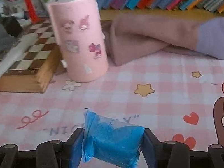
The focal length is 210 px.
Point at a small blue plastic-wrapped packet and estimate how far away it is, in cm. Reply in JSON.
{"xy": [113, 142], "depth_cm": 12.5}
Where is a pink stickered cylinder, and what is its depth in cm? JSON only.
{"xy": [79, 39], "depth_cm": 34.0}
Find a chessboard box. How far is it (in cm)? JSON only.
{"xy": [29, 59], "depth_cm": 40.7}
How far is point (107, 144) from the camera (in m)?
0.125
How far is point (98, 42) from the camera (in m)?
0.365
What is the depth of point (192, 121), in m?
0.298
